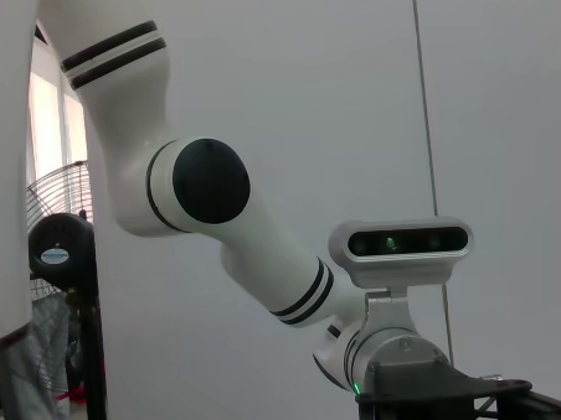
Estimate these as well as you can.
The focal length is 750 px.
Order the spot at pixel (392, 296) and the spot at pixel (451, 328) by distance to the camera: which is closest?
=> Pretty sure it's the spot at pixel (392, 296).
is the spot at pixel (238, 186) behind the spot at pixel (392, 14) depth-wise
Return a boolean.
=> false
Guess how far the spot at pixel (209, 14) is from the lens.
=> 0.933 m or so.
Depth to the spot at pixel (539, 191), please.
=> 0.881 m.
distance camera the spot at pixel (283, 195)
=> About 0.923 m.
Estimate the distance that separates the spot at pixel (539, 191) and the spot at pixel (238, 186).
=> Close to 0.501 m.
